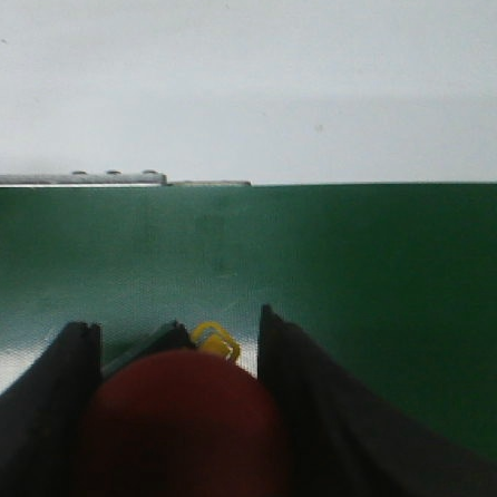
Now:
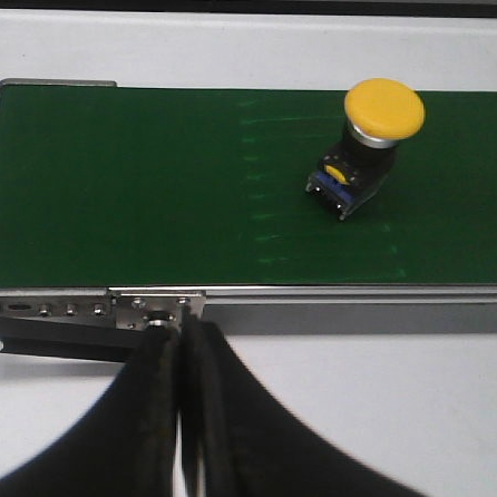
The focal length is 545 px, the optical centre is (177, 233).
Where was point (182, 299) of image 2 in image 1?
out of view
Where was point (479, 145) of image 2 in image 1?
out of view
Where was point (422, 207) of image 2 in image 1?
out of view
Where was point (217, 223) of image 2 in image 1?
hidden
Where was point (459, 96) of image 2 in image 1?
out of view
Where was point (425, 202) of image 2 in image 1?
out of view
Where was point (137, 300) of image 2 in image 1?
out of view
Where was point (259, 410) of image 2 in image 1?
on the gripper
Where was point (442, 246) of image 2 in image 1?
out of view
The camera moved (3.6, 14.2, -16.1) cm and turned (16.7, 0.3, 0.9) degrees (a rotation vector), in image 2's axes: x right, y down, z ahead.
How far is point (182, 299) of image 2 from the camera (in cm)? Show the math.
Match in image 1: out of view, so can't triangulate
Depth by eye ≈ 29.7 cm
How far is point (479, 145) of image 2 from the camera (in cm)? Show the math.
Match in image 1: out of view, so can't triangulate
Depth by eye ≈ 35.8 cm
